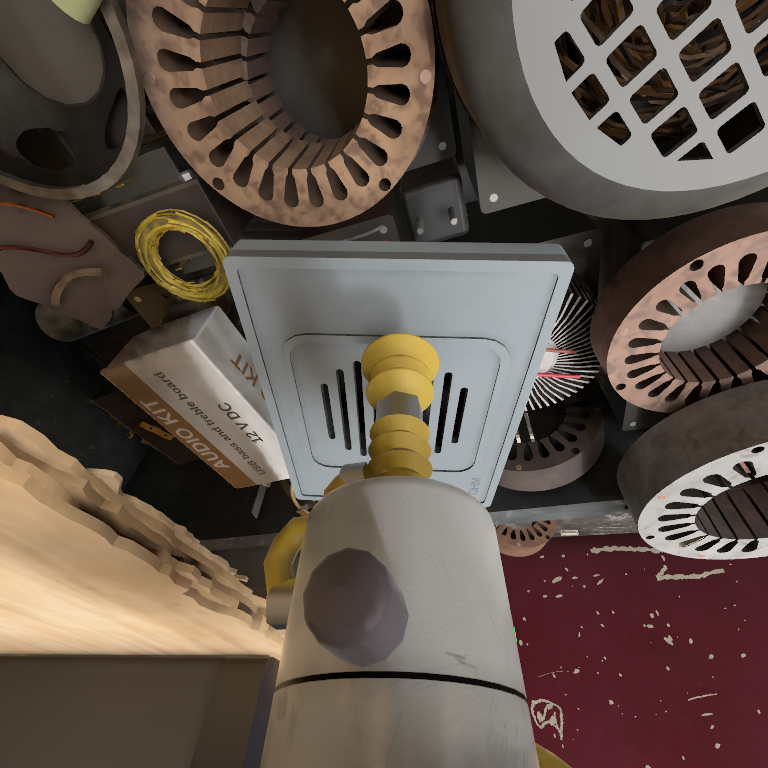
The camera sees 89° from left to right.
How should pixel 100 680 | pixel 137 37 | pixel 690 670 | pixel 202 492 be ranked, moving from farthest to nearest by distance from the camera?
pixel 690 670 → pixel 202 492 → pixel 100 680 → pixel 137 37

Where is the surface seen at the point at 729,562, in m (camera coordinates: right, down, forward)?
(0.497, 0.257, 0.560)

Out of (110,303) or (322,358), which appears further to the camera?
(110,303)

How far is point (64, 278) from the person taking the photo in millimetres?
193

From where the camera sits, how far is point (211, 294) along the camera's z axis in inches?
7.56

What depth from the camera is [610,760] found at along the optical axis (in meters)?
0.450

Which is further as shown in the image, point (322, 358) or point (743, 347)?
point (743, 347)

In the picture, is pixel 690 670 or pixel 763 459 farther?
pixel 690 670

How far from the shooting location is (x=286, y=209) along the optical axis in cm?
16.7

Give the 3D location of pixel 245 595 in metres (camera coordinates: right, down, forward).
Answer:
(-0.047, 0.071, 0.131)

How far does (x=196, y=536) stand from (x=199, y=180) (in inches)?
12.00

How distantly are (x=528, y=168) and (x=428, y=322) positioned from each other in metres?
0.061

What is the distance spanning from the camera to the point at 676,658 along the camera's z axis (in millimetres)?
500

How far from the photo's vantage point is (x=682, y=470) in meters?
0.192

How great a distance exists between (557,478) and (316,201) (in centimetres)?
22.5

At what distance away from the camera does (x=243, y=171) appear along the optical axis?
0.170 meters

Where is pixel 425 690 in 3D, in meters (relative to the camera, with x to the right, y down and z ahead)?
(0.005, 0.038, 0.048)

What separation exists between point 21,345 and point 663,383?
0.502 meters

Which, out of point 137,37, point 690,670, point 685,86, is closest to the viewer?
point 685,86

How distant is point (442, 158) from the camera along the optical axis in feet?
0.734

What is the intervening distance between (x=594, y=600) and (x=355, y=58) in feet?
2.241

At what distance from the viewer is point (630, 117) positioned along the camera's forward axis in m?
0.113

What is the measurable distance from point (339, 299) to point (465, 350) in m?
0.053
